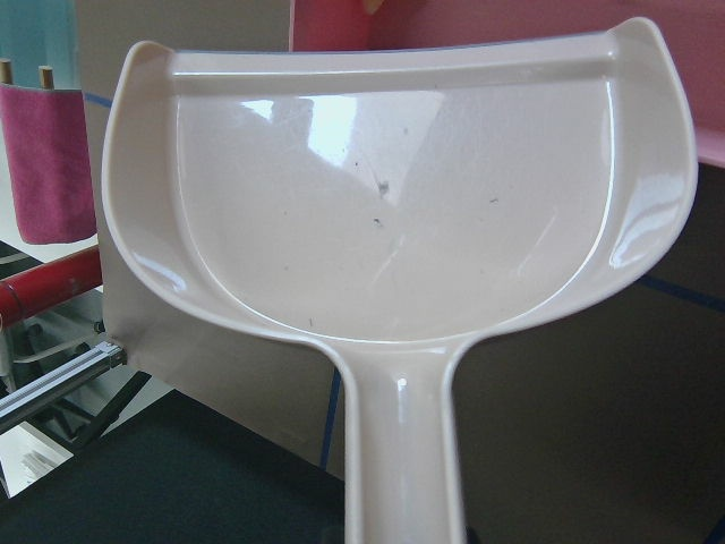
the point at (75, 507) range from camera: 705 millimetres
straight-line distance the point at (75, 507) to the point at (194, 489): 153 millimetres
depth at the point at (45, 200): 738 millimetres
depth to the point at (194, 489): 744 millimetres
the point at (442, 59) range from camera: 237 millimetres
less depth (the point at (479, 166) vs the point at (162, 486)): The point at (479, 166)
